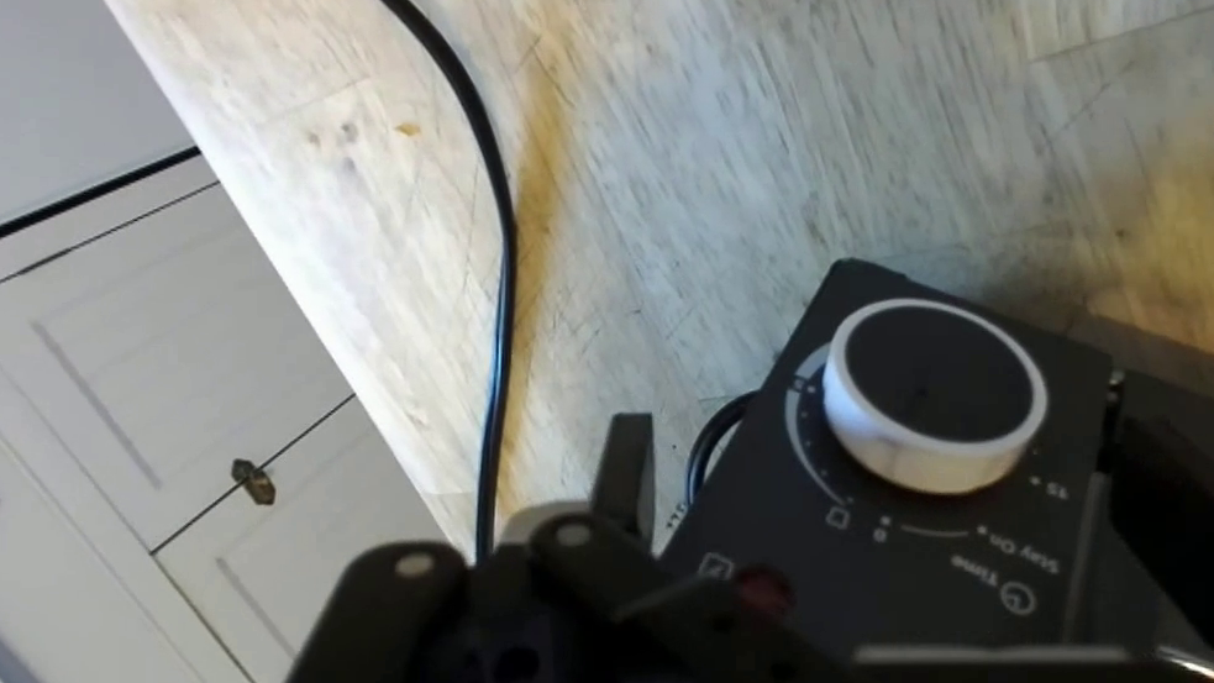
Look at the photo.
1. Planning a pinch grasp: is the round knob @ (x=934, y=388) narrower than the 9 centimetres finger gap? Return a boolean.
True
